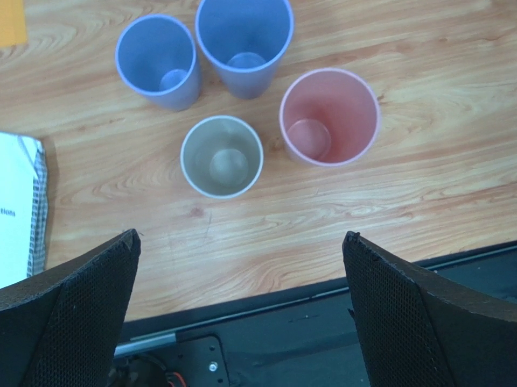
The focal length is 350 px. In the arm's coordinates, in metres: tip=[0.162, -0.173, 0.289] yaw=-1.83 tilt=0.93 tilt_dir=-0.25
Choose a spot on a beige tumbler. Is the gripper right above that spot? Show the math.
Beige tumbler: at (223, 156)
Where the gripper would land: (247, 224)
Error right in the picture ≈ -0.030 m
Error up in the picture ≈ 0.083 m
Picture right, in the arm's axes = (cos(yaw), sin(yaw)) = (cos(-1.83), sin(-1.83)) = (-0.256, -0.967)
Picture up, in the arm's axes = (-sin(yaw), cos(yaw)) = (0.967, -0.256)
Move = error right × picture right + error up × picture up = -0.030 × (-0.256, -0.967) + 0.083 × (0.967, -0.256) = (0.088, 0.008) m
Target = tip + move = (0.162, -0.173) + (0.088, 0.008) = (0.250, -0.165) m
Distance to move = √(0.088² + 0.008²) = 0.088 m
Lined up (within 0.02 m)? 0.088 ≥ 0.02, so no
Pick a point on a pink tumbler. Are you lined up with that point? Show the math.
Pink tumbler: at (329, 117)
Where the gripper would land: (247, 224)
Error right in the picture ≈ 0.095 m
Error up in the picture ≈ 0.123 m
Picture right, in the arm's axes = (cos(yaw), sin(yaw)) = (cos(-1.83), sin(-1.83)) = (-0.256, -0.967)
Picture up, in the arm's axes = (-sin(yaw), cos(yaw)) = (0.967, -0.256)
Move = error right × picture right + error up × picture up = 0.095 × (-0.256, -0.967) + 0.123 × (0.967, -0.256) = (0.095, -0.123) m
Target = tip + move = (0.162, -0.173) + (0.095, -0.123) = (0.257, -0.296) m
Distance to move = √(0.095² + (-0.123)²) = 0.155 m
Lined up (within 0.02 m)? 0.155 ≥ 0.02, so no
